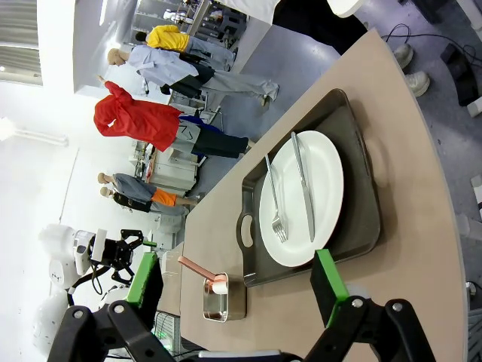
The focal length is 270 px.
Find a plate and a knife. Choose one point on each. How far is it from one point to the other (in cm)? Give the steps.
Plate: pixel (320, 157), depth ~ 47.2 cm
Knife: pixel (306, 196), depth ~ 48.3 cm
Gap across the image ~ 7.2 cm
Depth gap = 48.3 - 47.2 = 1.1 cm
Total distance = sqrt(gap across the image**2 + depth gap**2) = sqrt(7.2**2 + 1.1**2) = 7.3 cm
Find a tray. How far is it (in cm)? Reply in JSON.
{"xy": [355, 235], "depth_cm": 37.8}
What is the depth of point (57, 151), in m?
4.59
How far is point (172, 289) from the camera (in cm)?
221.2
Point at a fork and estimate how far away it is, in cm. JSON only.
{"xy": [279, 229], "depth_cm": 54.3}
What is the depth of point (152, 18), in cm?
486.8
